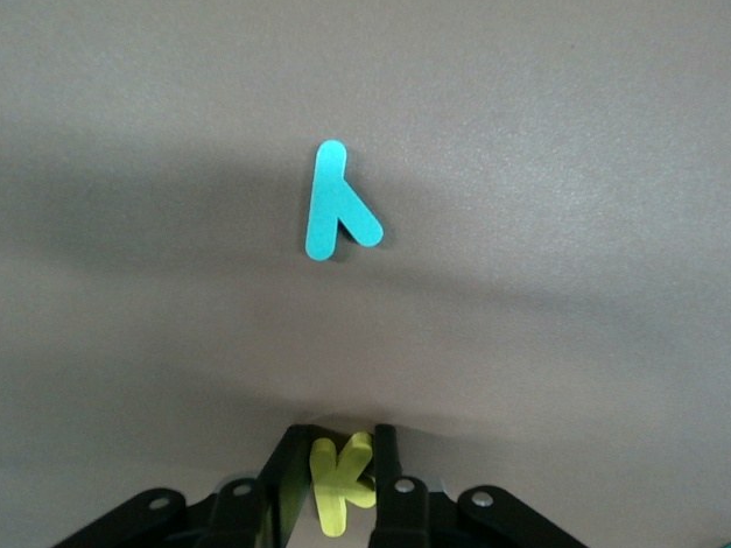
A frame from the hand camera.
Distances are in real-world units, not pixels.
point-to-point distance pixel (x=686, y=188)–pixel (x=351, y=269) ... 110 mm
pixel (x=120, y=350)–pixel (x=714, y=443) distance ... 209 mm
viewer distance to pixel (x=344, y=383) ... 152 mm
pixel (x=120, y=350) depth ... 149 mm
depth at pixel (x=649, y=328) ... 151 mm
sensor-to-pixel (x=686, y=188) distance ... 143 mm
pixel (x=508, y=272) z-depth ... 146 mm
